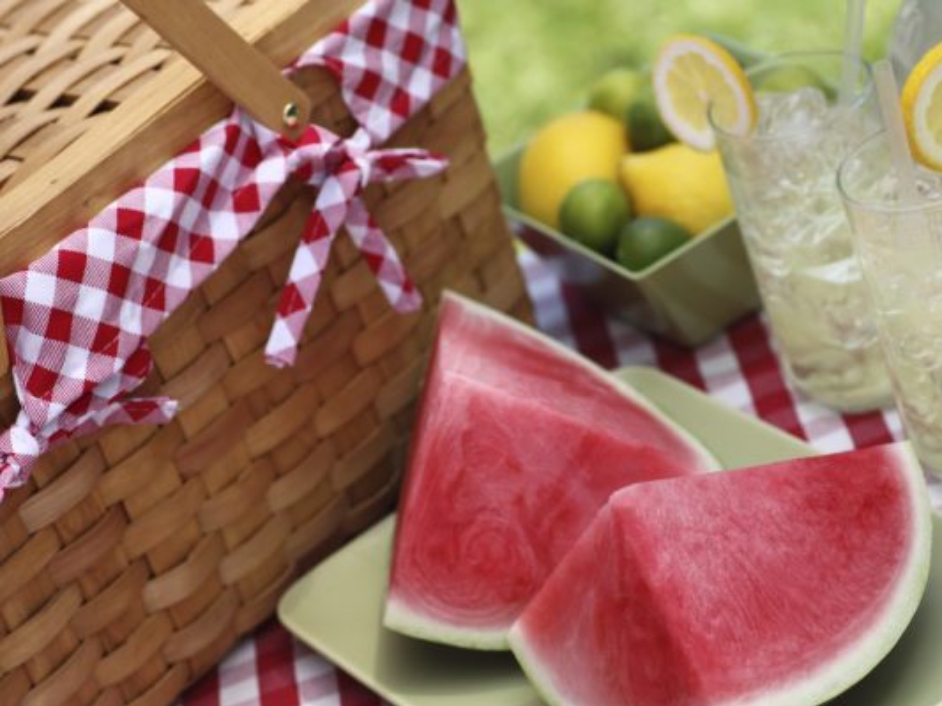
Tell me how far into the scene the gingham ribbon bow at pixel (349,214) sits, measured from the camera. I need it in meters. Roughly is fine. Somewhere near 1.13 meters.
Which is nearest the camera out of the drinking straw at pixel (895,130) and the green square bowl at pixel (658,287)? The nearer one is the drinking straw.
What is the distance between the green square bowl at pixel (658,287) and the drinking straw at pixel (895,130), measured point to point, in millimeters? Roughly 201 millimeters in a straight line.
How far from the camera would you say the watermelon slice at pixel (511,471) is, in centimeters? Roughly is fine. Somewhere near 113 centimeters.
